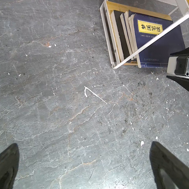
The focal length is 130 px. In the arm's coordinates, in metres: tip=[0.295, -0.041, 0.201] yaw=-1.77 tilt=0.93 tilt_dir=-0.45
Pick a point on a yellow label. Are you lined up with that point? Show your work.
Yellow label: pixel (148, 27)
Going straight down, the gripper lands at: (52, 145)
Error right in the image ≈ 0.216 m
Error up in the image ≈ 0.265 m
Image right, in the arm's axes = (cos(yaw), sin(yaw)) = (cos(-1.77), sin(-1.77)) = (-0.198, -0.980)
Image up, in the arm's axes = (-sin(yaw), cos(yaw)) = (0.980, -0.198)
Move = error right * image right + error up * image up = 0.216 * (-0.198, -0.980) + 0.265 * (0.980, -0.198) = (0.217, -0.264) m
Goal = tip + move = (0.295, -0.041) + (0.217, -0.264) = (0.512, -0.305) m
Distance to move = sqrt(0.217^2 + (-0.264)^2) = 0.342 m
Lined up (within 0.02 m)? 0.342 >= 0.02, so no
